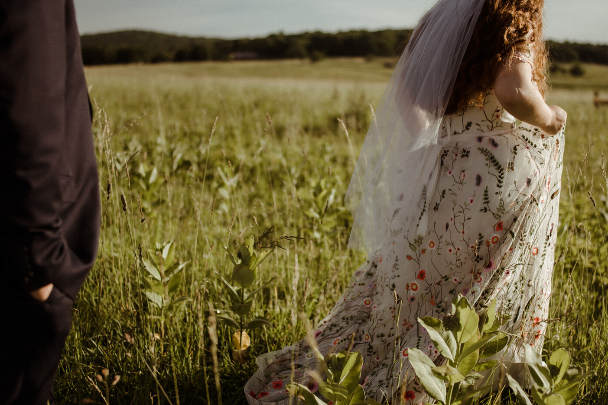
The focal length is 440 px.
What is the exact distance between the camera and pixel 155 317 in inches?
76.8

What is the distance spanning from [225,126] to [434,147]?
7.13 meters

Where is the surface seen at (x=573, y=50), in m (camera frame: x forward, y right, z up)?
(32.06, 19.87, 11.14)

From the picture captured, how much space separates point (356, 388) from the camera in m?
1.26

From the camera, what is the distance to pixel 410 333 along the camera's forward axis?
1.90 m

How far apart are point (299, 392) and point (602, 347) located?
1570mm

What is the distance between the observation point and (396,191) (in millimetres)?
2098

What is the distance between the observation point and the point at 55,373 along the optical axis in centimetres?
112

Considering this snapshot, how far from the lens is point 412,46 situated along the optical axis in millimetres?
2115

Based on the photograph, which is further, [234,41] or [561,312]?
[234,41]

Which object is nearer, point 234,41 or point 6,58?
point 6,58

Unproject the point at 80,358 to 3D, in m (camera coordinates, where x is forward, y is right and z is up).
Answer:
(2.07, -1.03, -0.72)

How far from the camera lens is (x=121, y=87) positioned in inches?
662

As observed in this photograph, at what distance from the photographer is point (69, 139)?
1.09 m

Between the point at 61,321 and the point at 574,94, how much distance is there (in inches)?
999

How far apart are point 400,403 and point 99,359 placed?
142 cm

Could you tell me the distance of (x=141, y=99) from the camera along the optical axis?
44.4 feet

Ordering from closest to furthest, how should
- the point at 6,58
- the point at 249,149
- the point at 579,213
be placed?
the point at 6,58, the point at 579,213, the point at 249,149

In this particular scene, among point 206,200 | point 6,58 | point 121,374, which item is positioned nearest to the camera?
point 6,58

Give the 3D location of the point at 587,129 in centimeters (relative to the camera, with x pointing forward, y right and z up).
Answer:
(978, 641, 165)

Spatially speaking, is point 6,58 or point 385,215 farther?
point 385,215

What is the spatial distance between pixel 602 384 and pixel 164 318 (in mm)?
1962

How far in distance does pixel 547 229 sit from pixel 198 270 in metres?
1.95
